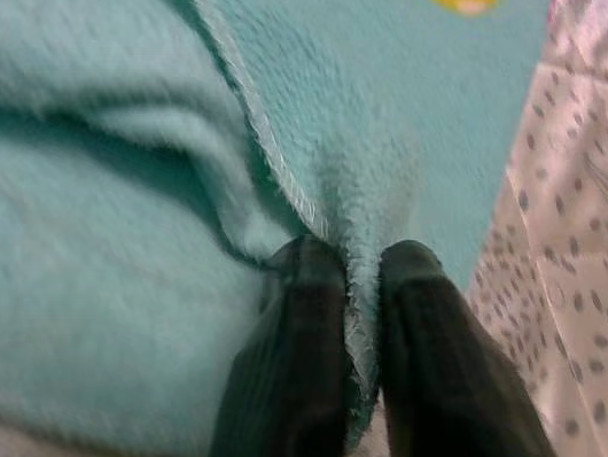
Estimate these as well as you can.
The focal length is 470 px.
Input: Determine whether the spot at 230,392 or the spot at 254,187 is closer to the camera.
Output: the spot at 230,392
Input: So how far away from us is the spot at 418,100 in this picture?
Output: 15 centimeters
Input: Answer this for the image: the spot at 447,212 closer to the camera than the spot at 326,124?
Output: no
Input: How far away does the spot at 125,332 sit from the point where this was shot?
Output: 8 centimeters
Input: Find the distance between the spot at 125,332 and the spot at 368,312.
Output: 4 centimeters
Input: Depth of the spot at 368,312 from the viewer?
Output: 8 centimeters
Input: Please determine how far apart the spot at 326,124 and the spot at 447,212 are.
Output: 5 centimeters
